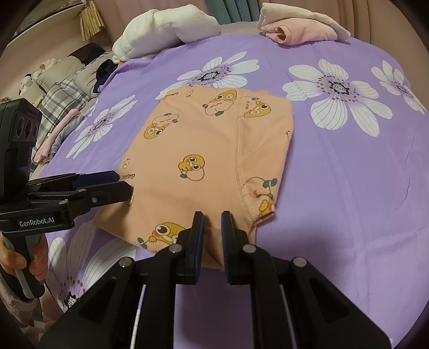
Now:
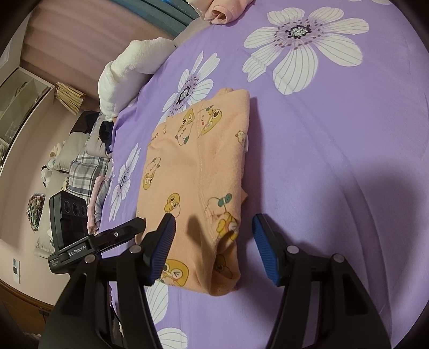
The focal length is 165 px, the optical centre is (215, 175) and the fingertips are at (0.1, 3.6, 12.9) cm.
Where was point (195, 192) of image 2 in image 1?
[230, 165]
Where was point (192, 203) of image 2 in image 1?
[224, 175]
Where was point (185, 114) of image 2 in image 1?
[223, 91]
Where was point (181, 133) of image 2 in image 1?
[214, 105]
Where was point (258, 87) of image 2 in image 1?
[295, 109]
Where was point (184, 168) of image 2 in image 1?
[211, 137]
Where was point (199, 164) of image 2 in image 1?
[237, 141]
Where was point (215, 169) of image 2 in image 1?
[263, 153]
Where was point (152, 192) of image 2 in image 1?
[159, 144]
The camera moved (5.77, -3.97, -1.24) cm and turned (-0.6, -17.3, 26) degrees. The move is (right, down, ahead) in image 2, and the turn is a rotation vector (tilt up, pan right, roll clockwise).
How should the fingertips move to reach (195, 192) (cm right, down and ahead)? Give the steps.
Match in image 1: (230, 165)
Lens distortion: small
Corrected for the turn = (230, 165) rotated by (0.6, 17.3, -26) degrees = (275, 145)
Shift in x = 275 - 195 = 80 px
Pixels from centre = 275 - 215 = 60 px
Depth = (focal length * move right - pixels from centre * move ahead) / shift = (165 * 5.77 - 60 * (-1.24)) / 80 = (952.05 - (-74.4)) / 80 = 1026.45 / 80 = 12.8 cm
Right of the camera = (x - centre x) * depth / focal length = (195 - 215) * 12.8 / 165 = -1.6 cm
Down from the camera = (y - centre y) * depth / focal length = (192 - 175) * 12.8 / 165 = 1.3 cm
From the fingertips = (right, down, depth) - fingertips = (-1.6, 1.3, 12.8) - (0.1, 3.6, 12.9) = (-1.7, -2.3, -0.1) cm
Would the fingertips close on that exact spot? no
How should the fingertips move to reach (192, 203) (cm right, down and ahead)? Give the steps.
Match in image 1: (224, 175)
Lens distortion: small
Corrected for the turn = (224, 175) rotated by (0.6, 17.3, -26) degrees = (273, 157)
Shift in x = 273 - 192 = 81 px
Pixels from centre = 273 - 215 = 58 px
Depth = (focal length * move right - pixels from centre * move ahead) / shift = (165 * 5.77 - 58 * (-1.24)) / 81 = (952.05 - (-71.92)) / 81 = 1023.97 / 81 = 12.6 cm
Right of the camera = (x - centre x) * depth / focal length = (192 - 215) * 12.6 / 165 = -1.8 cm
Down from the camera = (y - centre y) * depth / focal length = (203 - 175) * 12.6 / 165 = 2.1 cm
From the fingertips = (right, down, depth) - fingertips = (-1.8, 2.1, 12.6) - (0.1, 3.6, 12.9) = (-1.9, -1.5, -0.3) cm
Would the fingertips close on that exact spot? maybe
